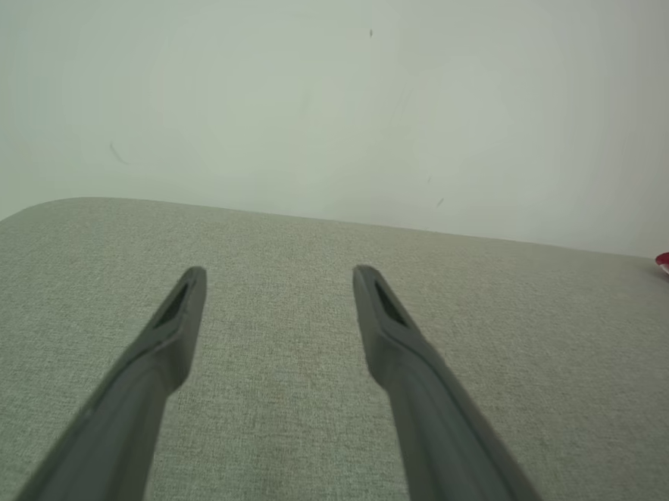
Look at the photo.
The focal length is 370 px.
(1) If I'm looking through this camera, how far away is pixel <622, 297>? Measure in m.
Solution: Roughly 0.411 meters
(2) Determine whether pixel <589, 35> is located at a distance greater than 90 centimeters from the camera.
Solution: No
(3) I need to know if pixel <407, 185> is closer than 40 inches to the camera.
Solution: Yes
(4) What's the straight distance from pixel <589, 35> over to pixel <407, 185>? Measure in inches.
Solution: Roughly 13.2 inches
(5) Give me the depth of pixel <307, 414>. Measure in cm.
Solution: Roughly 21.2 centimeters
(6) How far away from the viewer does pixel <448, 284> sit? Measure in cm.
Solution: Roughly 35.7 centimeters
